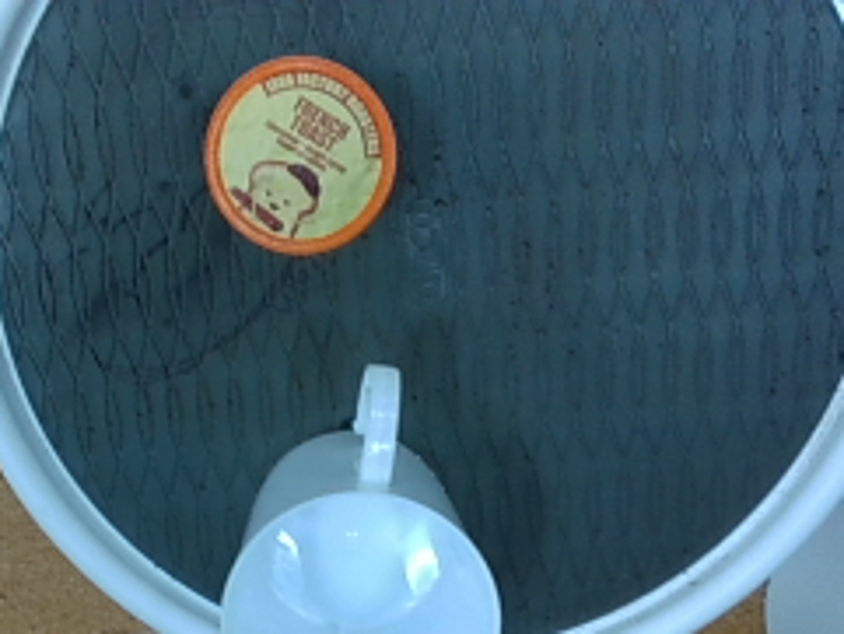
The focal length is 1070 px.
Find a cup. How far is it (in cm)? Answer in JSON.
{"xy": [362, 614], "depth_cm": 34.2}
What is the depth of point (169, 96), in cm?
32.1
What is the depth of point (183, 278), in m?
0.34
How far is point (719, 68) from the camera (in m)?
0.32
